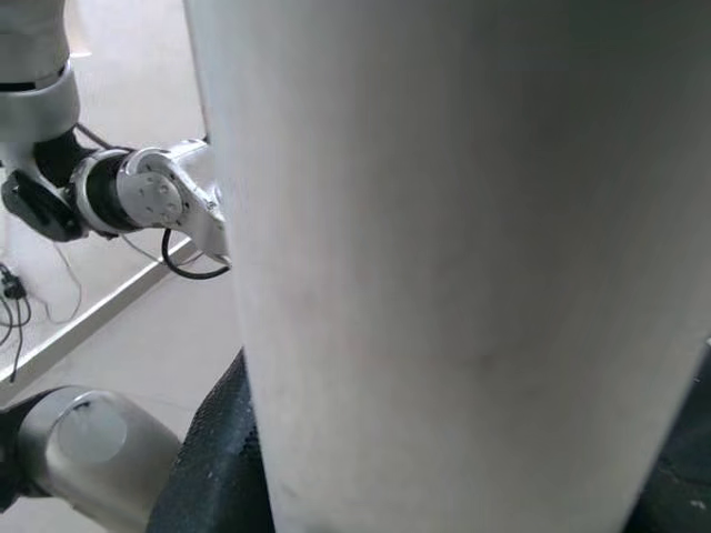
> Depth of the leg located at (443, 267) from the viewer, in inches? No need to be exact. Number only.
2
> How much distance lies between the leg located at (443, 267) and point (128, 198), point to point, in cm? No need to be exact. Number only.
32
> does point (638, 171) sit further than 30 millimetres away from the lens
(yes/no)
Yes.
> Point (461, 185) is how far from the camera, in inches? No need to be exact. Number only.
2
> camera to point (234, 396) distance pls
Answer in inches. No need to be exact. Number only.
3
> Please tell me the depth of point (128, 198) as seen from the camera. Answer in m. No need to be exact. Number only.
0.32
